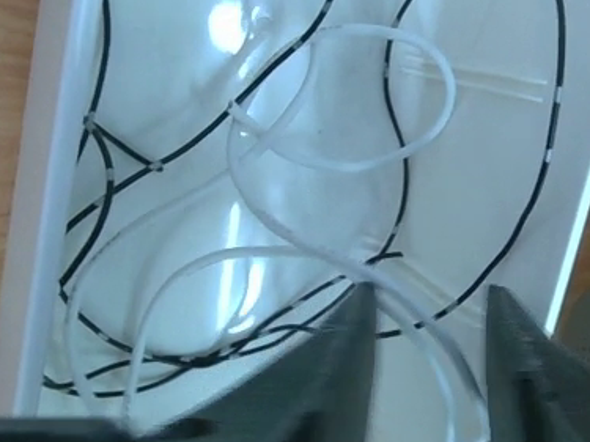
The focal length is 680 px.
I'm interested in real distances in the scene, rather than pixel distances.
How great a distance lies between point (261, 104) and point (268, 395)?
0.108m

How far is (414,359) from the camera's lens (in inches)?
7.22

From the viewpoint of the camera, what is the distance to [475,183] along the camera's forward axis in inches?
6.47

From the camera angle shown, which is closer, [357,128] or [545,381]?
[545,381]

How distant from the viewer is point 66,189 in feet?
0.316

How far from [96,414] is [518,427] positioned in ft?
0.438

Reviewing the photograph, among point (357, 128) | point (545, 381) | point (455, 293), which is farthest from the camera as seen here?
point (357, 128)

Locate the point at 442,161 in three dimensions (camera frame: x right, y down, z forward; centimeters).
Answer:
(4.0, -1.6, 18.0)

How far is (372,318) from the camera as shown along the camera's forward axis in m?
0.126

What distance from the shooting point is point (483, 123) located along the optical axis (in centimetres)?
16.4

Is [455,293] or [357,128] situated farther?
[357,128]

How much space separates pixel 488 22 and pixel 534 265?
0.212 ft

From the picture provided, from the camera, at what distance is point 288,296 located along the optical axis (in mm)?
202

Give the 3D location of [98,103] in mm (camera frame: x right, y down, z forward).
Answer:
(-42, -26, 161)

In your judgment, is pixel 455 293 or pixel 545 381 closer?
pixel 545 381

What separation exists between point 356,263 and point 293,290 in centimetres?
2.2

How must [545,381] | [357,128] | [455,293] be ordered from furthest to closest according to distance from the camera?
[357,128] → [455,293] → [545,381]

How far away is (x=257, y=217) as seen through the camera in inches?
7.52

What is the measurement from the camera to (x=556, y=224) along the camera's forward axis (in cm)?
13.6

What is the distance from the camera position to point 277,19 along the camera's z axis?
0.179 meters

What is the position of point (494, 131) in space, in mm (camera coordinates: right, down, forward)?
(48, -22, 159)

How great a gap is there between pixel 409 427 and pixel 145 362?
7.3cm

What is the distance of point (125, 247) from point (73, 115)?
0.092 metres
